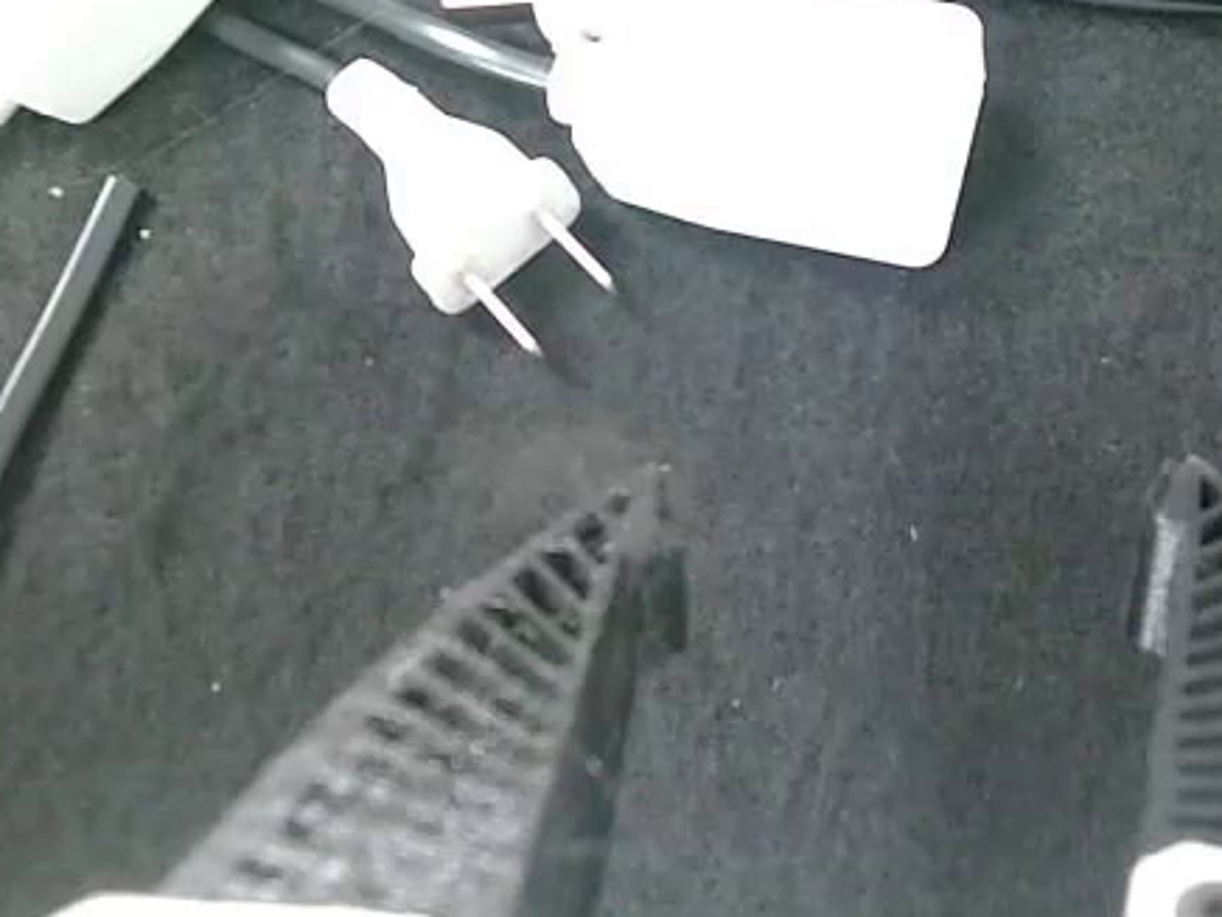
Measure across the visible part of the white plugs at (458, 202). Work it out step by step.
Physical span ≈ 2.3 cm
Endpoints: (399, 232), (547, 158)
Apparent span = √((547 − 399)² + (232 − 158)²) = 165 px
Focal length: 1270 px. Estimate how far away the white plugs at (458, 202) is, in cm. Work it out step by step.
Distance from the camera = focal length × physical span ÷ apparent span = 1270 × 2.3 ÷ 165 = 17.7 cm
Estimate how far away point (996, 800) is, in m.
0.154
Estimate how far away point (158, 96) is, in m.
0.193
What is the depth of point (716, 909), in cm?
15.4
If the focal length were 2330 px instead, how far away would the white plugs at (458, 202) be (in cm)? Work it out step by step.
Distance from the camera = focal length × physical span ÷ apparent span = 2330 × 2.3 ÷ 165 = 32.5 cm
